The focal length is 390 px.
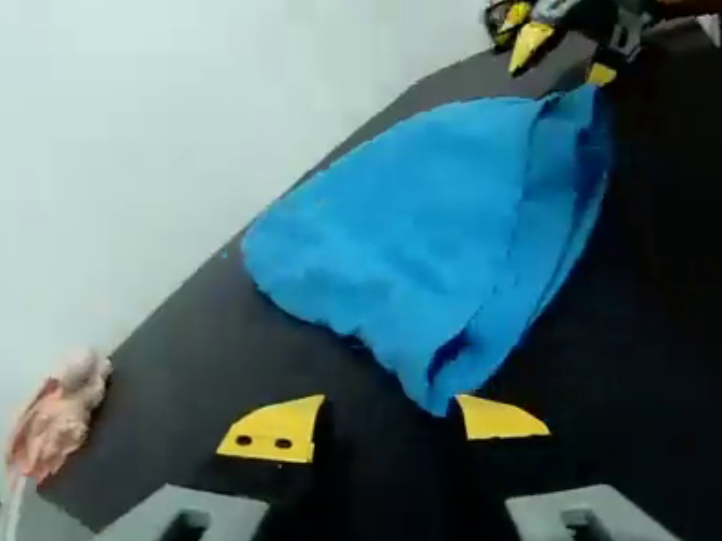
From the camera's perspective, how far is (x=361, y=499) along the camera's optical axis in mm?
122

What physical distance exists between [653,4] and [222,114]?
66.4 cm

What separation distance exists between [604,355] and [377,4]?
101.2 cm

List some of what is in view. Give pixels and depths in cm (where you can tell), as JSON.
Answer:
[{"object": "blue cloth", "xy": [426, 229]}, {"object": "black table", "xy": [191, 357], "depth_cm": 31.6}, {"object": "small pink cloth", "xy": [61, 410]}]

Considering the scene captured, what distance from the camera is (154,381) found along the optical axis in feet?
1.060

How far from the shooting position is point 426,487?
11.3 cm

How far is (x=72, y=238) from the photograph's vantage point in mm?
475

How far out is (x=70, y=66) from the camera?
433 mm

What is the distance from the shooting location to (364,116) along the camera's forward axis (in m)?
0.824

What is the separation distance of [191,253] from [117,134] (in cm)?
23.7

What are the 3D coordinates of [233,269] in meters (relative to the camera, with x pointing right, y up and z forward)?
(-0.158, -0.001, 0.460)

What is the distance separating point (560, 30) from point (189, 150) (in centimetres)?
57.7

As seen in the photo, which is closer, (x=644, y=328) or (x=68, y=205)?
(x=644, y=328)

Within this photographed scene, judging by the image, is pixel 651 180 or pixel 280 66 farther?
pixel 280 66

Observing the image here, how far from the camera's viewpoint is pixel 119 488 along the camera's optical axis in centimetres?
20.2

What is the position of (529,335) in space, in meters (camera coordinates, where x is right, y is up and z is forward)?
(0.063, -0.026, 0.136)

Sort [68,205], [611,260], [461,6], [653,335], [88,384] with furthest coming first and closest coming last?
[461,6], [68,205], [88,384], [611,260], [653,335]

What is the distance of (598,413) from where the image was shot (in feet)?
0.307
